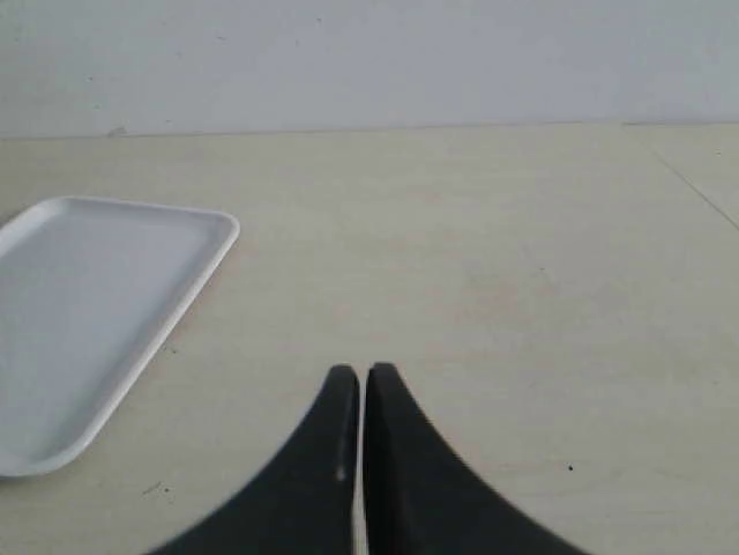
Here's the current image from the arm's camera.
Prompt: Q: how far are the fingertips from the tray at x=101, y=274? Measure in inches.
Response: 14.8

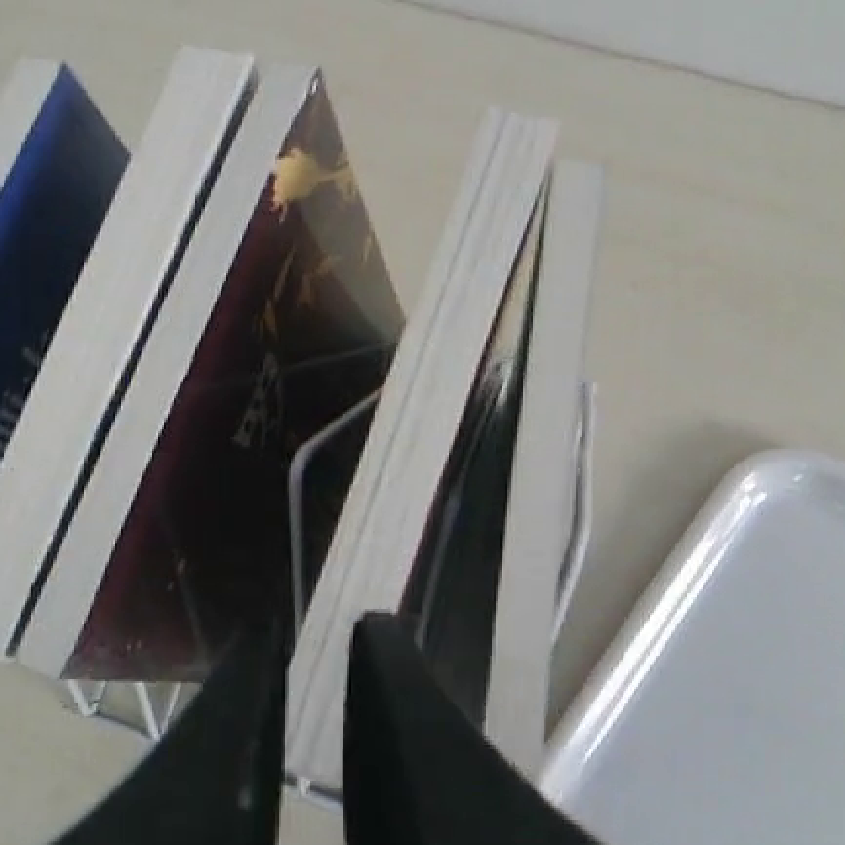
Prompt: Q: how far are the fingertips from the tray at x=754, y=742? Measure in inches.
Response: 11.4

